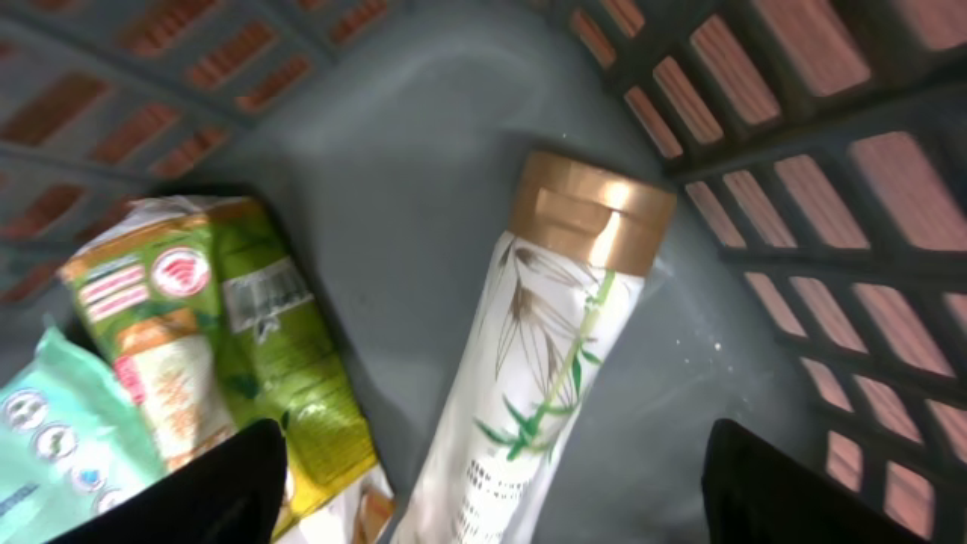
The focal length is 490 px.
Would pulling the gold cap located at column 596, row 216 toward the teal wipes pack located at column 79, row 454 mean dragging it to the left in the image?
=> yes
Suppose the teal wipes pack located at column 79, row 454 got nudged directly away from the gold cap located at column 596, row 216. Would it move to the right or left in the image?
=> left
